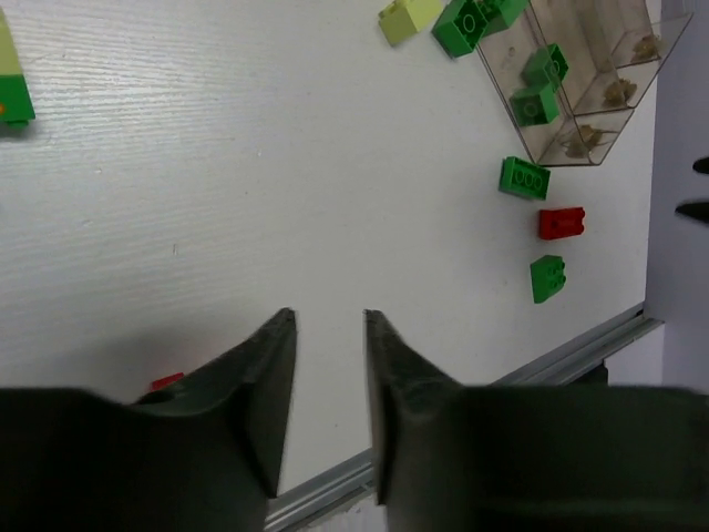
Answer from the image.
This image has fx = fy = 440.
Going from the green lego located at (547, 270) to the red lego located at (562, 222) in camera left/right, up/down and forward/back terms: 1.6 centimetres right, 5.2 centimetres up and 0.1 centimetres forward.
The green lego located at (547, 270) is the target; the vertical direction the green brick located at (523, 177) needs to travel in the image is down.
From the green brick located at (523, 177), the jaws are off to the left as seen in the photo.
